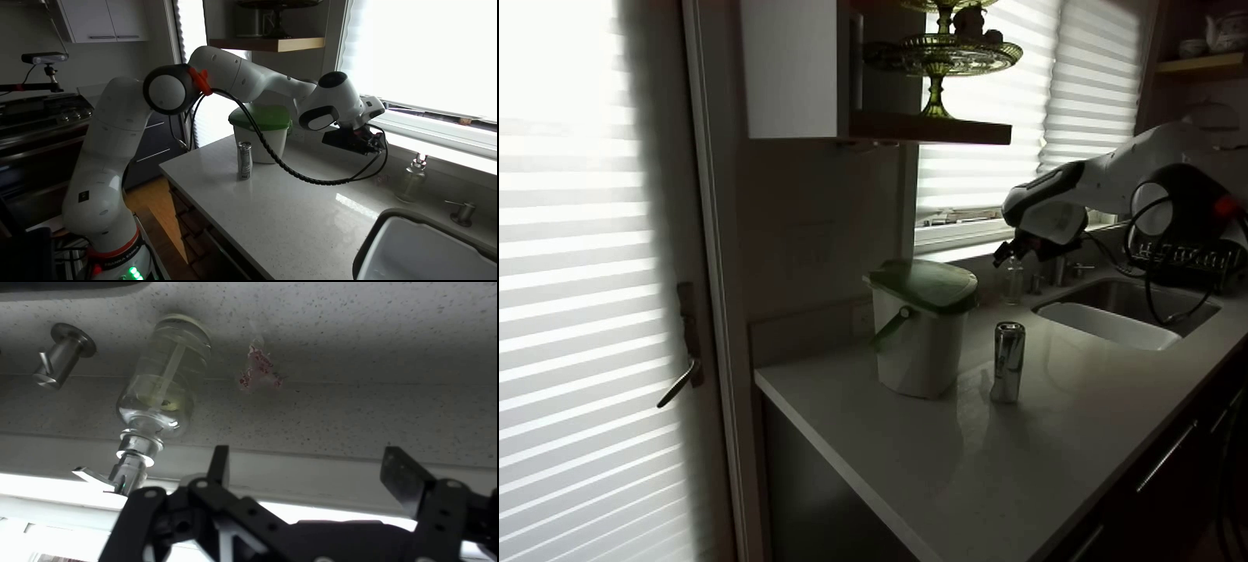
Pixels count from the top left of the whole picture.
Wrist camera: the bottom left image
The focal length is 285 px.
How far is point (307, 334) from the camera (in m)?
0.304
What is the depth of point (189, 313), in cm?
30.4
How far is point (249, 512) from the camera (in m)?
0.090
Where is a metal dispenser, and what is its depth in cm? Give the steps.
Location: (64, 356)
Edge pixels: (34, 378), (82, 331)
Size in pixels = sqrt((82 - 34)^2 + (378 - 331)^2) = 67 px
True size ≈ 7.8 cm
Distance from the camera = focal length * true size / size in pixels = 285 * 7.8 / 67 = 33.2 cm
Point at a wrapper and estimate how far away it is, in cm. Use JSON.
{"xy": [261, 365], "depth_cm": 31.5}
